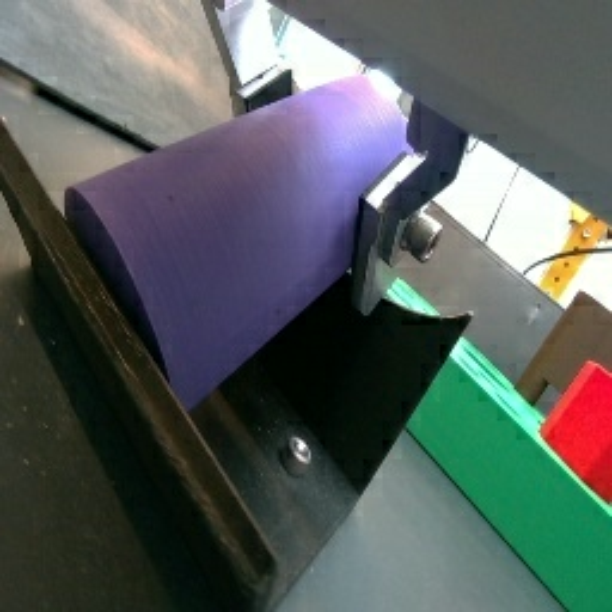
**How far off is the point at <233, 63> from whoever took this picture in centimeters?**
12.9 cm.

**Tell me: the point at <558, 350> or the point at <333, 498>, which is nearer the camera?**
The point at <333, 498>.

**Camera distance of the point at <591, 546> in centimeters?**
21.3 cm.

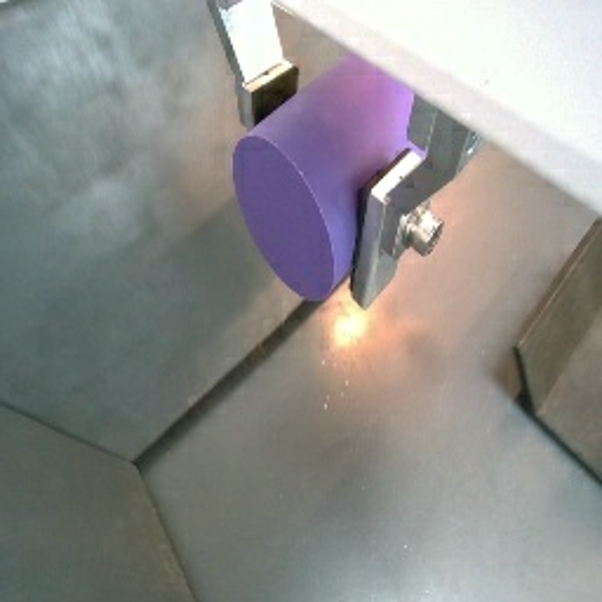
**How far off is the point at <273, 142> from whoever took this picture in centimeters?**
12.0 cm.

**Tell me: the point at <208, 476> or the point at <36, 537>, which is nearer the camera?**
The point at <36, 537>.

**Camera distance of the point at <582, 257> in centimeters?**
24.6 cm.

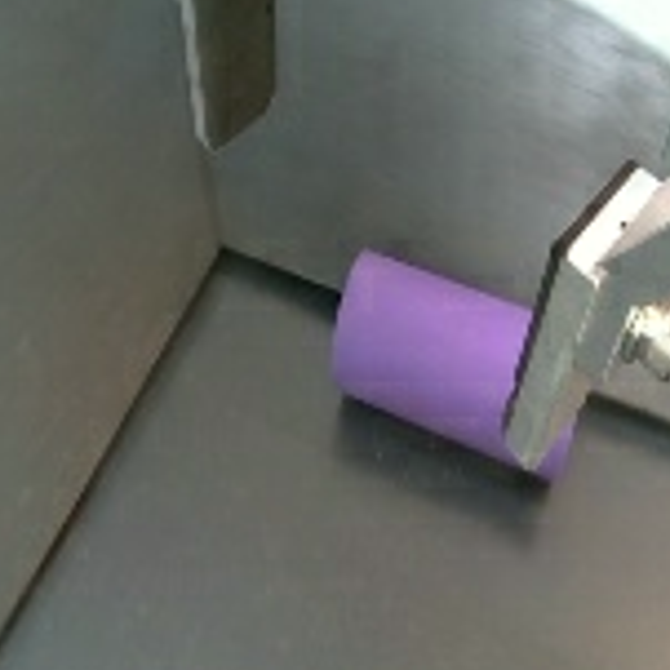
**How far off is the point at <481, 11> from whoever took this picture in centimeters?**
32.4 cm.

**Tell me: the point at <583, 268> or the point at <374, 130>, which is nearer the camera?**
The point at <583, 268>.

**Camera distance of the point at <601, 55> in centimeters?**
31.0 cm.

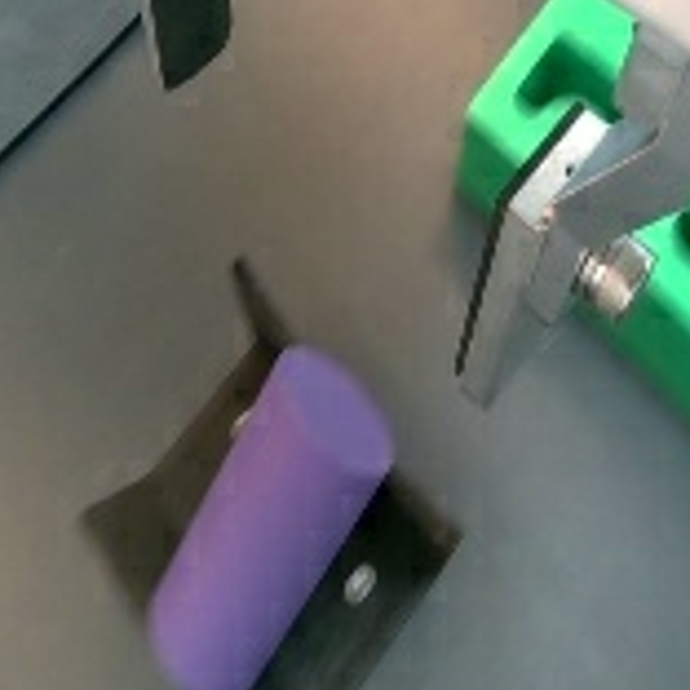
**How far off is the point at <687, 157> from whoever took this picture in centimeters?**
9.6 cm.

**Tell me: the point at <417, 563> or the point at <338, 448>, which is nearer the camera?**
The point at <338, 448>.

**Camera distance of the point at <643, 488> in centimeters?**
32.5 cm.

